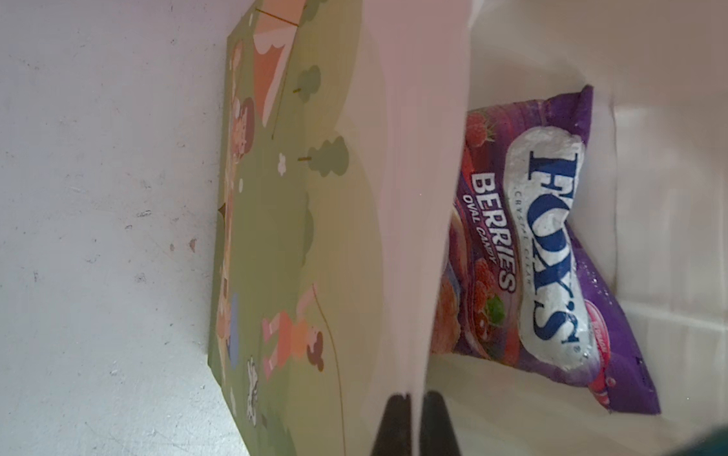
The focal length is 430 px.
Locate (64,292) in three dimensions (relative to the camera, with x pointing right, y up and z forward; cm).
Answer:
(-17.9, -3.4, 28.7)

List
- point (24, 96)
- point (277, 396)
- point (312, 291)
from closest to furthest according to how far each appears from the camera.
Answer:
point (312, 291) → point (277, 396) → point (24, 96)

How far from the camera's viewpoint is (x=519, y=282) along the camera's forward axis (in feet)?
0.605

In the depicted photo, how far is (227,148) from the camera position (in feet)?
0.914

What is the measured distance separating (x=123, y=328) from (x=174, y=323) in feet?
0.095

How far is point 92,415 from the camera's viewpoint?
0.976 feet

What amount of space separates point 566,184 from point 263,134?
13.7 cm

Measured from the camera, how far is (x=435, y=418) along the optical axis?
0.087m

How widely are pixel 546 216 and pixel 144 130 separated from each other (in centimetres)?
25.6

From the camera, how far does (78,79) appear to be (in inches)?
10.99

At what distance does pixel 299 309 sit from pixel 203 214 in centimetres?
18.6

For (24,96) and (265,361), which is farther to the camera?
(24,96)

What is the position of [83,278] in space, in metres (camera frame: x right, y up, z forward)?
(-0.171, -0.027, 0.289)

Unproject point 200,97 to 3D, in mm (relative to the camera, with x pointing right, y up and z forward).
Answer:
(-112, 86, 305)

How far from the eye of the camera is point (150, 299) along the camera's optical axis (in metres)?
0.304

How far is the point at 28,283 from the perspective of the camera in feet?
0.917

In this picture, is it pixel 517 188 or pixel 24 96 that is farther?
pixel 24 96

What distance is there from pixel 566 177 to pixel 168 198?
251 millimetres

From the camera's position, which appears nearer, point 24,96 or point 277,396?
point 277,396

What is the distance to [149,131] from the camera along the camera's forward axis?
295mm

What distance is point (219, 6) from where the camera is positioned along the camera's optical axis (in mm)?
305

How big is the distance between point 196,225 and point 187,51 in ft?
0.366

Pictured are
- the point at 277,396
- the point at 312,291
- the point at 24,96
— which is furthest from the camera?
the point at 24,96
